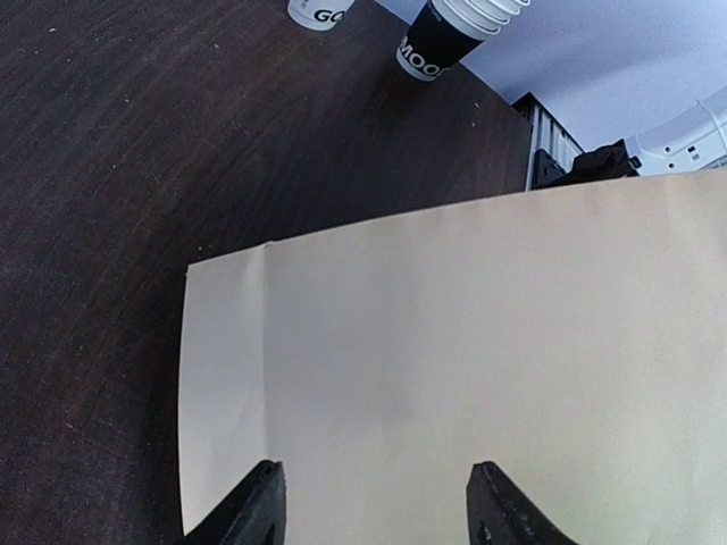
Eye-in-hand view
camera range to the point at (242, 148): 287 millimetres
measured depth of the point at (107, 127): 233 millimetres
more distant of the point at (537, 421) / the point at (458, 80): The point at (458, 80)
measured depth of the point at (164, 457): 204 millimetres
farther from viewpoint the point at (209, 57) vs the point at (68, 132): The point at (209, 57)
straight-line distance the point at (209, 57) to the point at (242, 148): 110 millimetres
